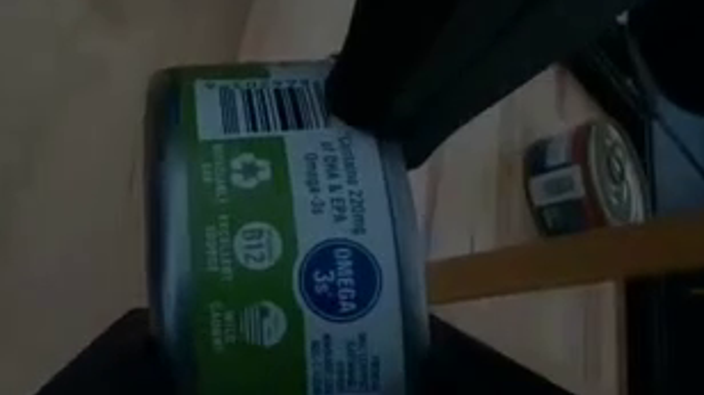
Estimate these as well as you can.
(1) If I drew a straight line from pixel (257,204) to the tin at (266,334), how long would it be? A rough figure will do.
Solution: About 16 millimeters.
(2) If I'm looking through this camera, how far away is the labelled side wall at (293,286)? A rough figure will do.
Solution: About 89 millimeters.
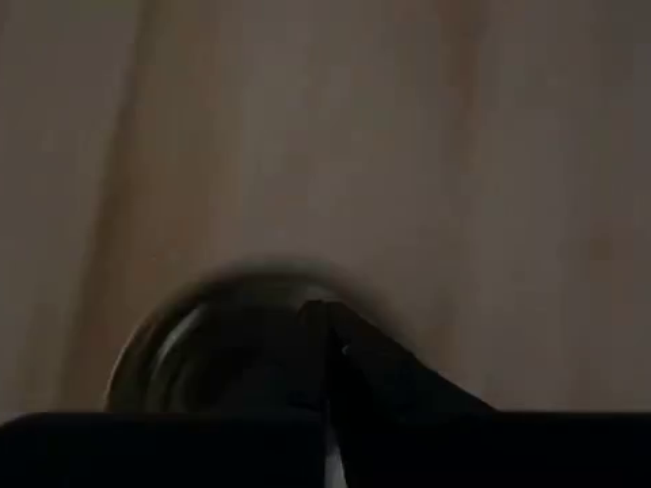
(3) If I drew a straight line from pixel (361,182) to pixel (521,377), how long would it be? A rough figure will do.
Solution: About 94 millimeters.
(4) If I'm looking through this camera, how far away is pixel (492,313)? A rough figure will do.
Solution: About 170 millimeters.
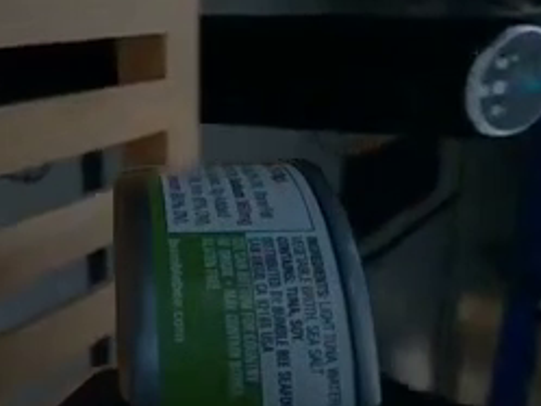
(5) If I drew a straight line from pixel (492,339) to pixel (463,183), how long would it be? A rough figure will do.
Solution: About 1114 millimeters.
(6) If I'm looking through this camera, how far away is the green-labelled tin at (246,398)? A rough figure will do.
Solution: About 89 millimeters.
